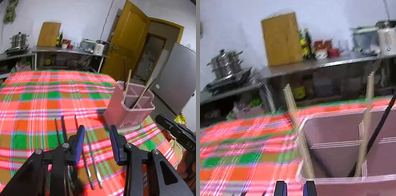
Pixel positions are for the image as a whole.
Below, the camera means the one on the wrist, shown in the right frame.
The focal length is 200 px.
### Which is further off, the kettle near (389,39) or the pink divided utensil holder near (373,195)? Tell me briefly.
The kettle sits farther back.

### Find how much deeper the point at (264,12) is than the point at (242,142) in this image. Tell me briefly.
About 110 centimetres further away.

### What's the spatial distance between the pink divided utensil holder near (373,195) and the point at (343,48)? Tell me briefly.
About 163 centimetres, straight-line.

### How far from the camera would you say the point at (236,71) is? Tell me briefly.
It's 152 centimetres away.

### Can you tell me whether the point at (250,83) or the point at (230,35) is closer to the camera? Tell me briefly.
The point at (250,83), by the look of it.

### Estimate depth: the point at (300,8). Tell me briefly.
The depth is 161 centimetres.

### How far into the scene is the point at (343,48), counting from the camera? Tell me briefly.
168 centimetres from the camera.

